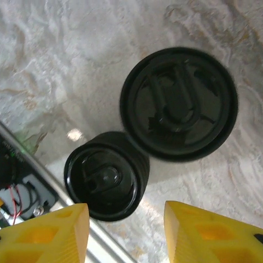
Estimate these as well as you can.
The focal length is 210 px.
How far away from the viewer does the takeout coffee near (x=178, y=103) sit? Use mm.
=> Roughly 157 mm
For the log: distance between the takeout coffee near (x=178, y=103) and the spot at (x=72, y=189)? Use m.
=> Roughly 0.154 m
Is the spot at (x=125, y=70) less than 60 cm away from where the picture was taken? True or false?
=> True
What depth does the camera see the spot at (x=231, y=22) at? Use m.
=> Roughly 0.256 m
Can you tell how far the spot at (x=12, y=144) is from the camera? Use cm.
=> Roughly 32.2 cm
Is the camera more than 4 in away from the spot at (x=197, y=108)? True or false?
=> True
